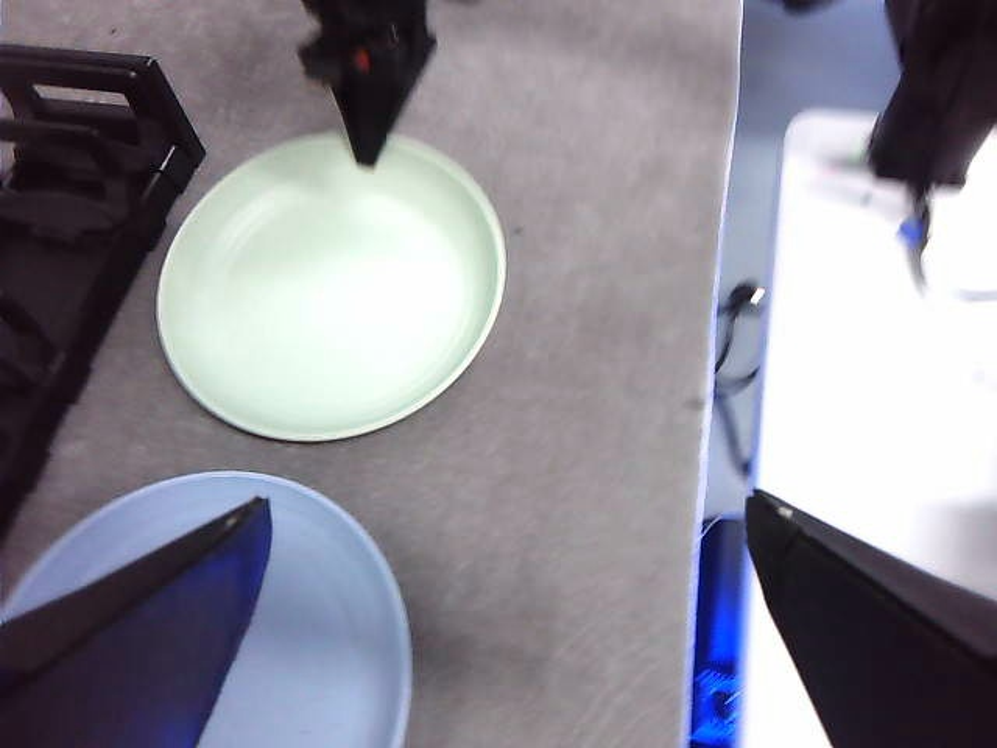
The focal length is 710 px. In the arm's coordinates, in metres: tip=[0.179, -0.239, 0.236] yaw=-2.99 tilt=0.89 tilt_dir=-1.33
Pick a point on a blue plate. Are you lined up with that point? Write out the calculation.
Blue plate: pixel (320, 677)
Going straight down, the gripper lands at: (567, 682)
Error right in the picture ≈ -0.115 m
Error up in the picture ≈ 0.003 m
Picture right, in the arm's axes = (cos(yaw), sin(yaw)) = (cos(-2.99), sin(-2.99)) = (-0.989, -0.151)
Picture up, in the arm's axes = (-sin(yaw), cos(yaw)) = (0.151, -0.989)
Move = error right × picture right + error up × picture up = -0.115 × (-0.989, -0.151) + 0.003 × (0.151, -0.989) = (0.114, 0.014) m
New position = tip + move = (0.179, -0.239) + (0.114, 0.014) = (0.293, -0.225) m
Distance to move = √(0.114² + 0.014²) = 0.115 m
Lined up (within 0.02 m)? 0.115 ≥ 0.02, so no
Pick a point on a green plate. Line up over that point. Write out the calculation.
Green plate: pixel (331, 289)
Going straight down, the gripper lands at: (567, 682)
Error right in the picture ≈ -0.135 m
Error up in the picture ≈ 0.227 m
Picture right, in the arm's axes = (cos(yaw), sin(yaw)) = (cos(-2.99), sin(-2.99)) = (-0.989, -0.151)
Picture up, in the arm's axes = (-sin(yaw), cos(yaw)) = (0.151, -0.989)
Move = error right × picture right + error up × picture up = -0.135 × (-0.989, -0.151) + 0.227 × (0.151, -0.989) = (0.168, -0.204) m
New position = tip + move = (0.179, -0.239) + (0.168, -0.204) = (0.347, -0.443) m
Distance to move = √(0.168² + (-0.204)²) = 0.264 m
Already lined up (within 0.02 m)? 0.264 ≥ 0.02, so no
